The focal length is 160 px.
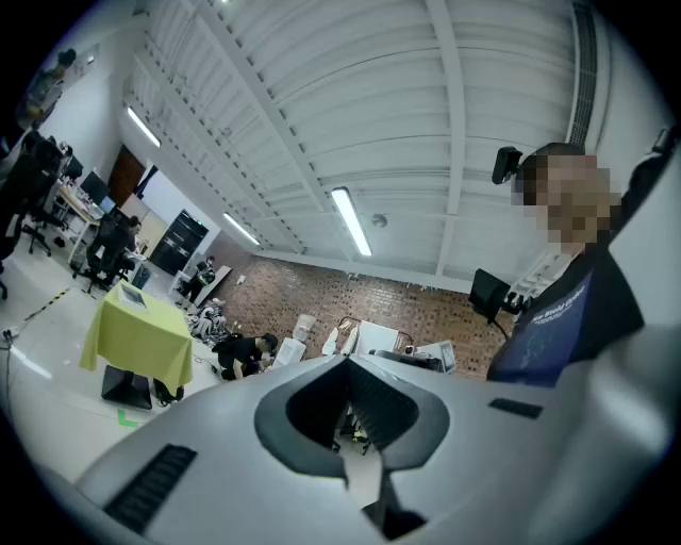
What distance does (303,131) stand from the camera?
1.452m

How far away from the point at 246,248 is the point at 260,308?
2331mm

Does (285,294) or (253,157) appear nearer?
(253,157)

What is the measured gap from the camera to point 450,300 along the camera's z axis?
2.279m

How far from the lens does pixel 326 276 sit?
3431mm

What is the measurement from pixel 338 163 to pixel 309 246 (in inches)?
97.95

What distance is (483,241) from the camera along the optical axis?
5.909 ft

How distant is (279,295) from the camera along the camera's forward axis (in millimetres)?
3638

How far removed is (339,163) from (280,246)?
3.527m

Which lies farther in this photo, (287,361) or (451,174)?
(287,361)

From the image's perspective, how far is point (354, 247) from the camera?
3240 mm

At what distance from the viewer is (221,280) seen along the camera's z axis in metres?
4.996

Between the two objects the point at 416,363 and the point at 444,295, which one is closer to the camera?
the point at 416,363

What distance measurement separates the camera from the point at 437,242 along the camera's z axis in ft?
7.273

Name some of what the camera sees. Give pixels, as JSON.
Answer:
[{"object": "table", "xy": [134, 332]}]

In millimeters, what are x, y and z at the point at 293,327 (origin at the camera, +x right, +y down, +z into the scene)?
(-1034, 1055, 3066)

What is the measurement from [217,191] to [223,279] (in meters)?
3.176

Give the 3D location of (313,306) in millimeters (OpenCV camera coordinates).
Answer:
(-626, 624, 3152)
